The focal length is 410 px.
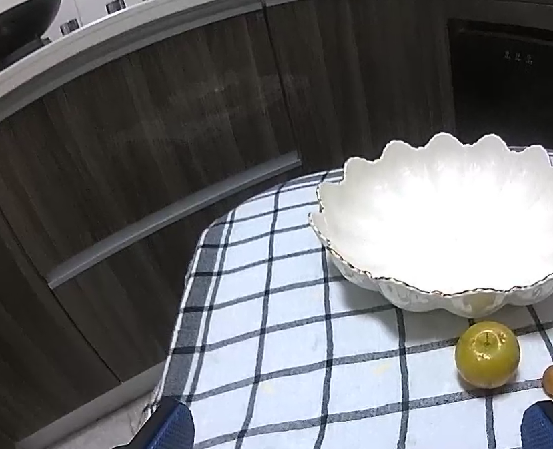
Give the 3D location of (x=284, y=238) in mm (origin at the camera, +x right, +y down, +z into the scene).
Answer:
(9, 16, 485)

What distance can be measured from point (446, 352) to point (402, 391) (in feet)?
0.166

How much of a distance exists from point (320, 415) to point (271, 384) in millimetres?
53

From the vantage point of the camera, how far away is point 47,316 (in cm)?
75.9

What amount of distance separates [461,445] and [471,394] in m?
0.044

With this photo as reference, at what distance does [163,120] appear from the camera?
722 millimetres

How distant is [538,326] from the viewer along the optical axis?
279 millimetres

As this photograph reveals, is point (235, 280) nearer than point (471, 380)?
No

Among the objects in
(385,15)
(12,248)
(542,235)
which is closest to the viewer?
(542,235)

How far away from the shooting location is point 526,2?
22.45 inches

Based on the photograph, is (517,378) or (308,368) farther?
(308,368)

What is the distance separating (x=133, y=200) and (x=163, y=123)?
156 millimetres

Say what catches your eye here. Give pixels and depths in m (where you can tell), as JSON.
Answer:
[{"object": "empty white scalloped bowl", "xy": [393, 188], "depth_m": 0.468}, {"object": "green apple", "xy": [486, 354], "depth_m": 0.235}, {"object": "wok", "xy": [7, 27]}]

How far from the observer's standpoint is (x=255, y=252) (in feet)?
1.560

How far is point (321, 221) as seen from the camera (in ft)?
1.279

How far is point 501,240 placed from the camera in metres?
0.374

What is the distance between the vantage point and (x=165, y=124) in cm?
72.6

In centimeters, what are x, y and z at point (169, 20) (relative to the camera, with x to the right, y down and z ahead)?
(-20.1, -36.1, 64.5)
